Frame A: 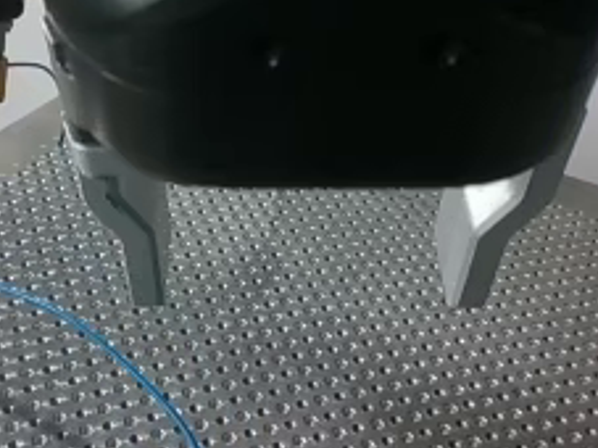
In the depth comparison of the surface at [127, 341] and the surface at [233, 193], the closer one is the surface at [127, 341].
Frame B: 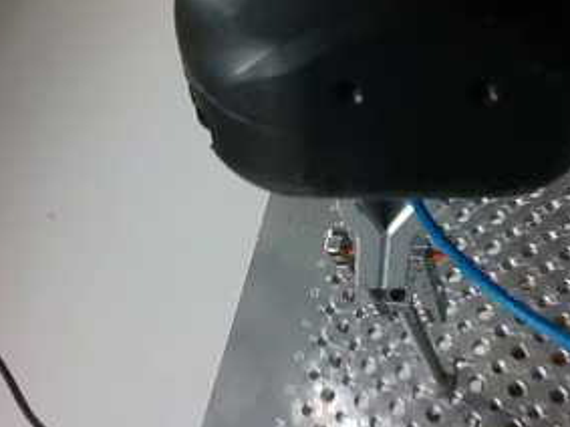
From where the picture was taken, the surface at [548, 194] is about 35.3 cm away.
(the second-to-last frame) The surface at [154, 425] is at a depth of 50.1 cm.
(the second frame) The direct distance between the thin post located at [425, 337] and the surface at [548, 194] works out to 14.3 cm.
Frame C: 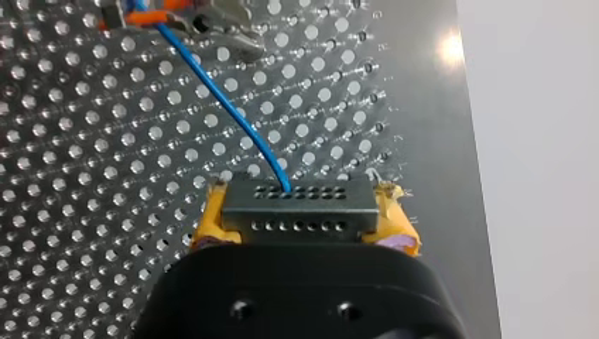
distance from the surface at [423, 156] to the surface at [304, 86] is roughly 10.2 cm
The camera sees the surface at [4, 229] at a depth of 31.9 cm.
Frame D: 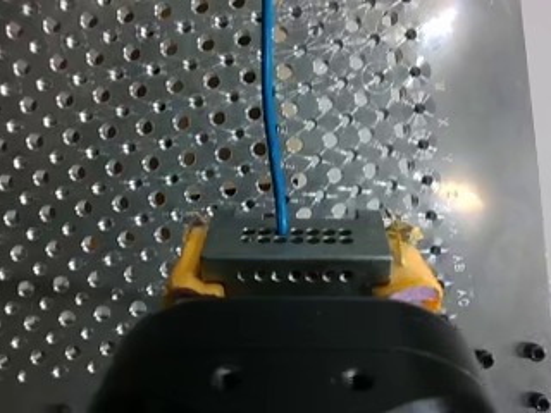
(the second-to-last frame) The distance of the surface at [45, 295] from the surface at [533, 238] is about 38.7 cm.
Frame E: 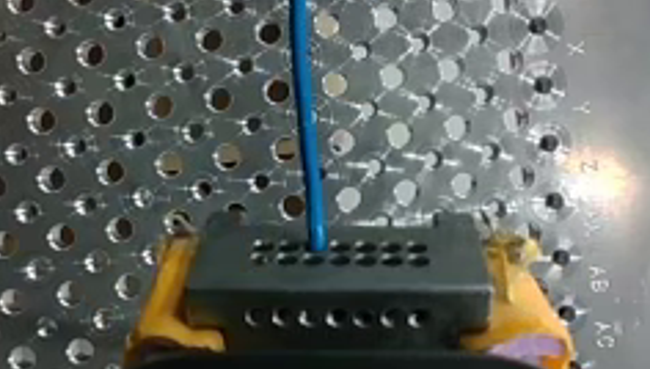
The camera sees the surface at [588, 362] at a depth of 30.3 cm.
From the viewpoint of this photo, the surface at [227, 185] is 30.0 cm away.
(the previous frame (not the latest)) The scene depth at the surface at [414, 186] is 30.2 cm.
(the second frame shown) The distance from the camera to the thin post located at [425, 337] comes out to 26.8 cm.
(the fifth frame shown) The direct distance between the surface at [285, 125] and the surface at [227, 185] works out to 3.0 cm.
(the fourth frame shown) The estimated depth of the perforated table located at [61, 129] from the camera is 29.7 cm.
